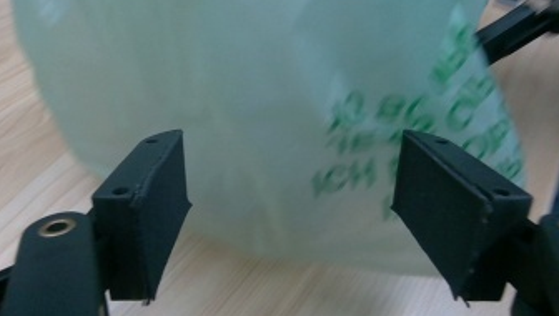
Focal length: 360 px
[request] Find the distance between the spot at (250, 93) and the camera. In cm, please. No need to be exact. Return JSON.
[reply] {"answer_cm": 12}
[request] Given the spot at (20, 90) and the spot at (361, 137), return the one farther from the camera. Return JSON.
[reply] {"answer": "spot at (20, 90)"}
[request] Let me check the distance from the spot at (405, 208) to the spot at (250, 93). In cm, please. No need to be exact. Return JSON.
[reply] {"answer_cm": 6}
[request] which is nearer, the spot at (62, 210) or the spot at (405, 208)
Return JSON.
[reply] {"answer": "spot at (405, 208)"}
